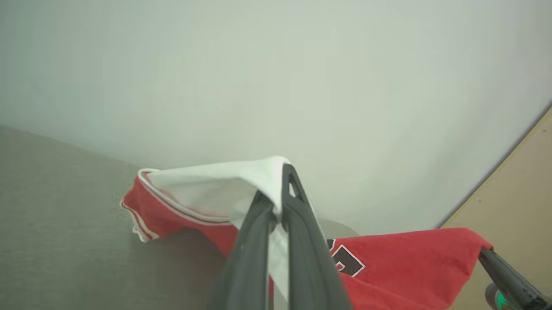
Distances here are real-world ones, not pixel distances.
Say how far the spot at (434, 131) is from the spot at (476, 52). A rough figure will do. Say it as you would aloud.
three hundred thirteen millimetres
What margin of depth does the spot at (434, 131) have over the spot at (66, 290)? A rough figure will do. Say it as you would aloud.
six hundred forty-three millimetres
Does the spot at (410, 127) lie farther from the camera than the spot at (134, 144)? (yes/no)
yes
